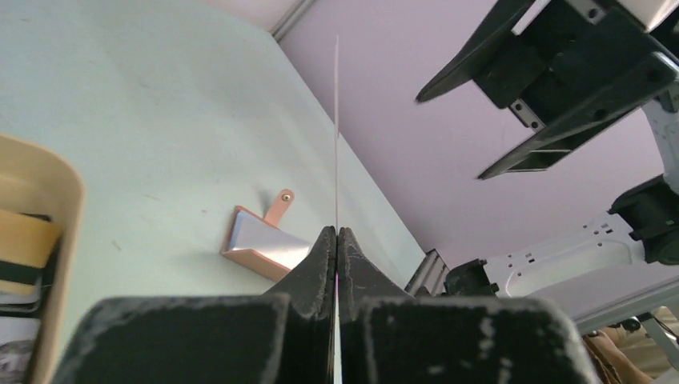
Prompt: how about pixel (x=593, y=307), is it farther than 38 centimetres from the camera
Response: yes

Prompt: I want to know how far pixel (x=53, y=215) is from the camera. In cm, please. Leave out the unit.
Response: 25.1

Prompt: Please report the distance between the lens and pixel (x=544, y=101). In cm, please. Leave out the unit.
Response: 26.8

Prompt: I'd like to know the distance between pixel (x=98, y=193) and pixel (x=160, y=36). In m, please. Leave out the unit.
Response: 0.320

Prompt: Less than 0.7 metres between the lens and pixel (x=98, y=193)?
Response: yes

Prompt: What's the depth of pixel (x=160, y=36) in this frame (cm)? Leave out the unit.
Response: 51.1

